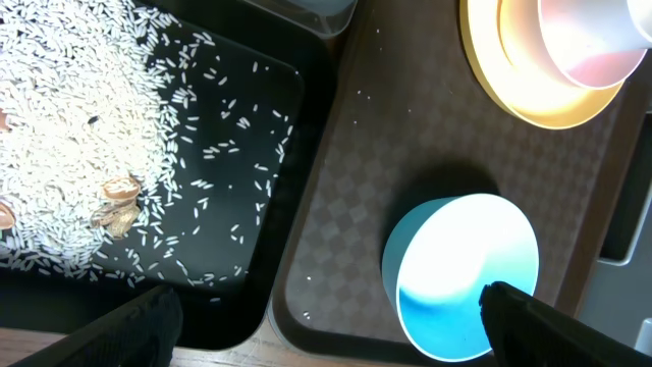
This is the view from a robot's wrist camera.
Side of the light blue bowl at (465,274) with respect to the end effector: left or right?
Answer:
Right.
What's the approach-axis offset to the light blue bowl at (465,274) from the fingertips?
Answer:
14.6 centimetres.
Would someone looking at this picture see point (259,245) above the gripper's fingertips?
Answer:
Yes.
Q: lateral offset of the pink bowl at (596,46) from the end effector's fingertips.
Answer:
18.0 centimetres to the right.
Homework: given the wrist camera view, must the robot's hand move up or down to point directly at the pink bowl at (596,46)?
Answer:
Up.
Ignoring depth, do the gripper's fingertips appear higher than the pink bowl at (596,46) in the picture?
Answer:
No.
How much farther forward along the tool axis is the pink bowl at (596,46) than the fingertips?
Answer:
16.7 centimetres.
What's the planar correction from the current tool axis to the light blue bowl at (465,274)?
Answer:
11.5 centimetres to the right, 11.8 centimetres down.
